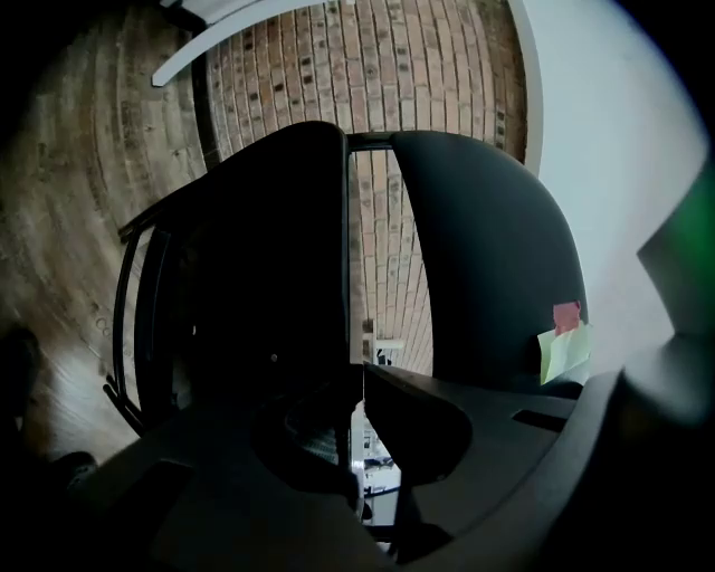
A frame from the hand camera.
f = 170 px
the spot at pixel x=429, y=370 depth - 157.1 cm.
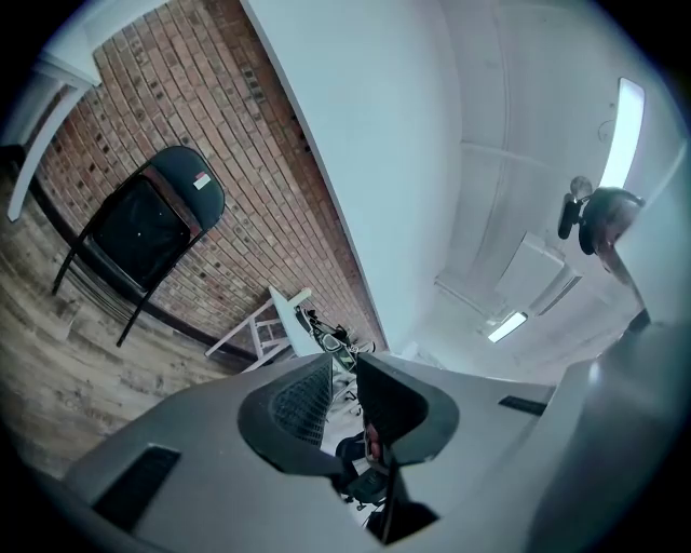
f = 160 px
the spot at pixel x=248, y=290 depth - 101.1 cm.
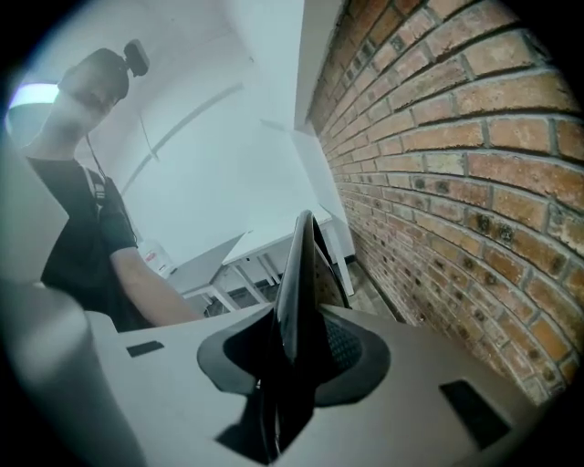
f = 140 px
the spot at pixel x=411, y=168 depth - 29.8 cm.
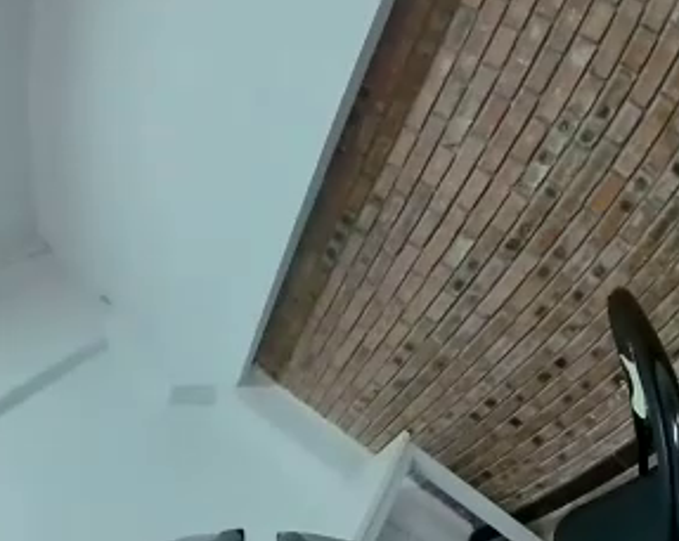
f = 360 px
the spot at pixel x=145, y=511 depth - 95.0 cm.
